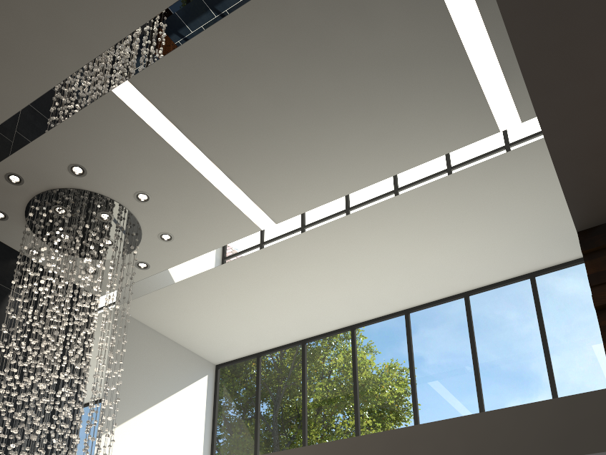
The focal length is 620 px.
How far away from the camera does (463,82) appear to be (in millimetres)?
5865

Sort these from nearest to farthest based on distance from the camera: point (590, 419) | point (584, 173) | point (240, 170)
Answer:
point (584, 173) → point (590, 419) → point (240, 170)

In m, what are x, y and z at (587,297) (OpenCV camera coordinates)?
(3.46, 0.86, 7.63)

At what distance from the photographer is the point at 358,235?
7.53 meters

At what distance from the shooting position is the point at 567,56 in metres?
1.77

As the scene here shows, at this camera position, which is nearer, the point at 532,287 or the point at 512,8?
the point at 512,8

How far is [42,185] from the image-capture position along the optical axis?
6804 mm

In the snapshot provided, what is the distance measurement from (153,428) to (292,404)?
83.0 inches

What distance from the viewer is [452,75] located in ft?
19.1

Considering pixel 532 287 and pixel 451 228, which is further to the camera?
pixel 532 287

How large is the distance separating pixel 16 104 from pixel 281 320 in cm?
462

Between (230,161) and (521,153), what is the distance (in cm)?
290

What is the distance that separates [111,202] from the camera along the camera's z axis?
23.0 ft

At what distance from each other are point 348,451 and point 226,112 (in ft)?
11.0

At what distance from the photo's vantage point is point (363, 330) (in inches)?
359

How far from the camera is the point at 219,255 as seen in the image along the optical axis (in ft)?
25.6

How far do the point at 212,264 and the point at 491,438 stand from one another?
4277mm

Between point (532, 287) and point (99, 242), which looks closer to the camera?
point (99, 242)

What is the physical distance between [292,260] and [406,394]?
2393 mm

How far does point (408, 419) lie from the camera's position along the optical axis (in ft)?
26.0

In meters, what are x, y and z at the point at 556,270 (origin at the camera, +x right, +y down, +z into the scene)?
(3.23, 0.56, 8.05)

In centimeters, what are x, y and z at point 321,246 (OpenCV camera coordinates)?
(23, 24, 770)

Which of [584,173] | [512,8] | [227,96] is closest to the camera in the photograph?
[512,8]
